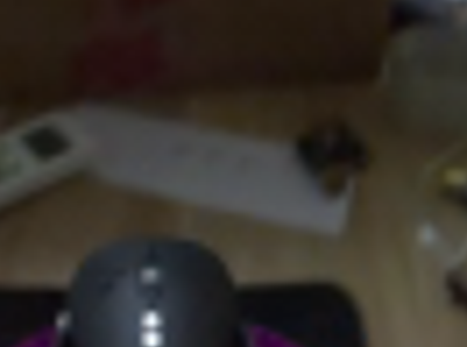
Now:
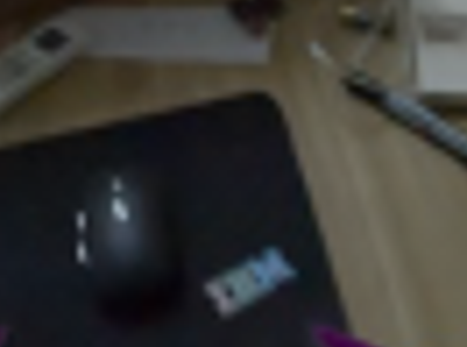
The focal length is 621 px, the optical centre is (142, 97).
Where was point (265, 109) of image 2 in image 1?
[338, 308]
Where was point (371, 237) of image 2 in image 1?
out of view
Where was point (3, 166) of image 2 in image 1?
out of view
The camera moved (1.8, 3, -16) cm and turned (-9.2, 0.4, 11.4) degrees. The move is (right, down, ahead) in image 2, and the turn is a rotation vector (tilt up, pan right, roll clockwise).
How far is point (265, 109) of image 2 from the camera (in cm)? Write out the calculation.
Match in image 1: (338, 308)
Lens distortion: too large to triangulate
Estimated depth ≈ 46.0 cm
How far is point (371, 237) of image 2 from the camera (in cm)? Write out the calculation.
Match in image 1: out of view, so can't triangulate
Estimated depth ≈ 37.2 cm
